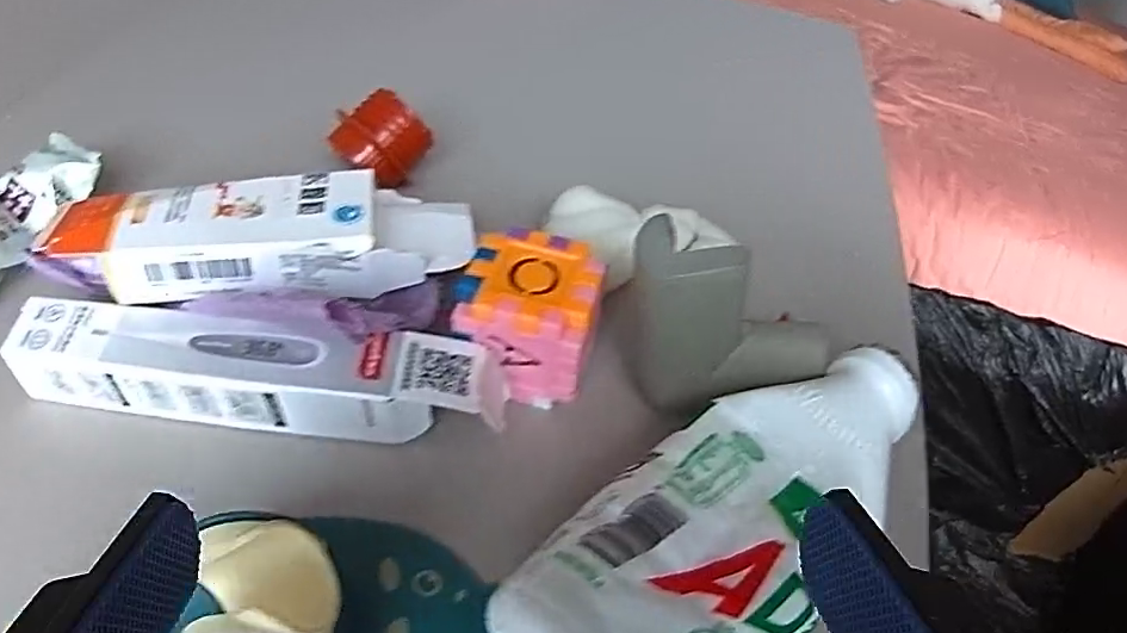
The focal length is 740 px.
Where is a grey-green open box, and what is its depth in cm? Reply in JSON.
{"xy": [692, 317], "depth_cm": 20.5}
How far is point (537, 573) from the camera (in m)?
0.15
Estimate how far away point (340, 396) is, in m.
0.20
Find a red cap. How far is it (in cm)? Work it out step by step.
Location: (382, 135)
Opposite edges: (345, 111), (420, 162)
Apparent size = √((420 − 345)² + (162 − 111)²) = 91 px
Physical size ≈ 3.8 cm
Distance from the camera = focal length × physical size ÷ apparent size = 740 × 3.8 ÷ 91 = 30.9 cm
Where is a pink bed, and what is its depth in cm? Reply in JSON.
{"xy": [1097, 198], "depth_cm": 87.5}
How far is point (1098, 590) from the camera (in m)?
0.41
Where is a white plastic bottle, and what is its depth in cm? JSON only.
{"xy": [692, 568], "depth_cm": 16.2}
